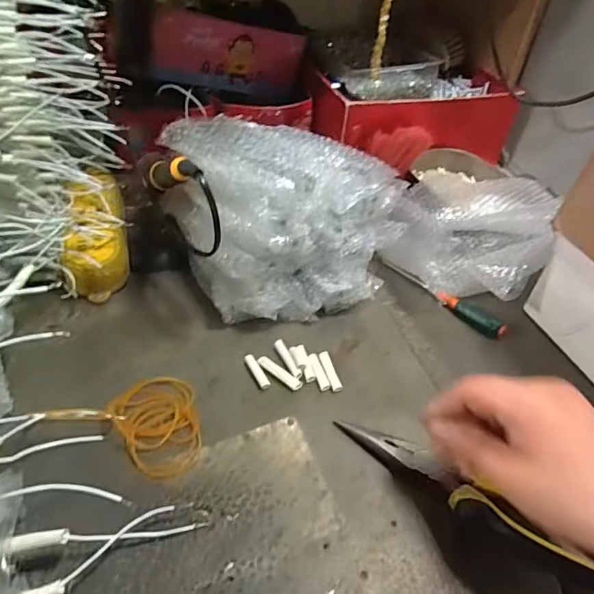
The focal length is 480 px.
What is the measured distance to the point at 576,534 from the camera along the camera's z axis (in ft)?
0.79

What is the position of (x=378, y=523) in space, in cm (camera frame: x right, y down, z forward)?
(5.4, 14.9, 31.2)

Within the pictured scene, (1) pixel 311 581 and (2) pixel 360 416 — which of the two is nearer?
(1) pixel 311 581

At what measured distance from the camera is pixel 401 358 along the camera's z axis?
417 millimetres

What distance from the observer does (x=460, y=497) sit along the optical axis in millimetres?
315

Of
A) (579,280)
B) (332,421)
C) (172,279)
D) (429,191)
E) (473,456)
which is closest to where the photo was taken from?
(473,456)

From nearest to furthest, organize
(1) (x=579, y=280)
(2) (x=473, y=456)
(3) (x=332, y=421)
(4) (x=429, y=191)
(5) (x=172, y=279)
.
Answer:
(2) (x=473, y=456) < (3) (x=332, y=421) < (1) (x=579, y=280) < (5) (x=172, y=279) < (4) (x=429, y=191)

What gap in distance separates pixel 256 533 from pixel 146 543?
0.221 ft

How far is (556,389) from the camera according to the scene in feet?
0.84

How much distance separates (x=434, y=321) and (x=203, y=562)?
0.950ft

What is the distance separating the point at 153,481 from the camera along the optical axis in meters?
0.32

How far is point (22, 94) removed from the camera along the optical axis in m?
0.39

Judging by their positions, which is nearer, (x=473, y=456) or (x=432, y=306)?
(x=473, y=456)

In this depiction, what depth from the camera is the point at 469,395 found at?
10.81 inches

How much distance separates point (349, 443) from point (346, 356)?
8.3 centimetres

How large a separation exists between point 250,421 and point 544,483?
7.84 inches

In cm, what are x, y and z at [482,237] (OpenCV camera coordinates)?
(20.5, -6.6, 52.5)

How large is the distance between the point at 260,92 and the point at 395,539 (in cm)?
59.8

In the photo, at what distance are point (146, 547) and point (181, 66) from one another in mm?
558

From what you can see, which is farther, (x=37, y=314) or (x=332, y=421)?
(x=37, y=314)

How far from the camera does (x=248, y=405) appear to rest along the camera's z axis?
1.217 ft

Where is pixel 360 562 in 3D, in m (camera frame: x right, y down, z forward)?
(0.040, 0.165, 0.294)

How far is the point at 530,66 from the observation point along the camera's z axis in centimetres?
64.6
